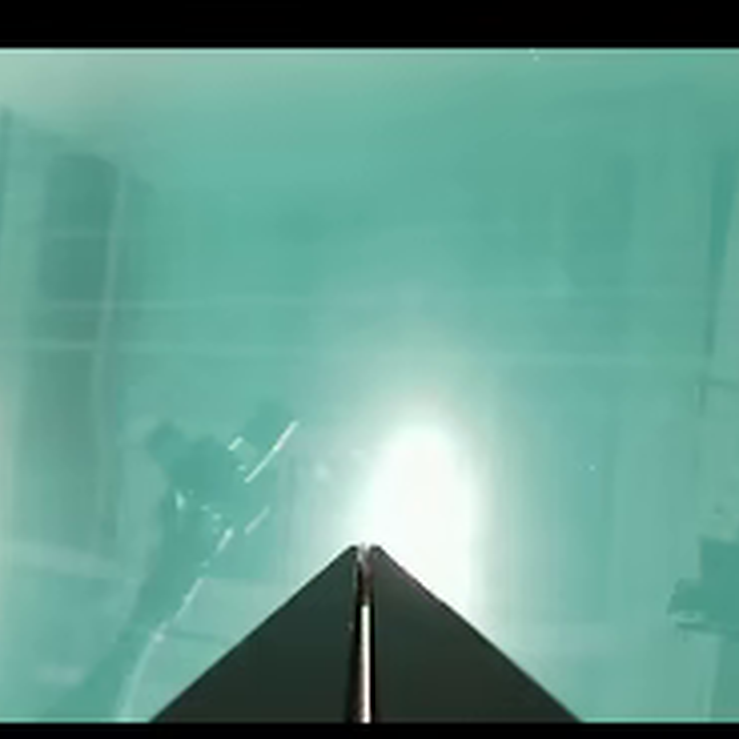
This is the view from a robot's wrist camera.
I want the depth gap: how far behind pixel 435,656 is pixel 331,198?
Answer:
39.1 cm
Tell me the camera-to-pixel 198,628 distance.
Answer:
50.3 cm
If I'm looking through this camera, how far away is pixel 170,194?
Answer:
54.3 cm
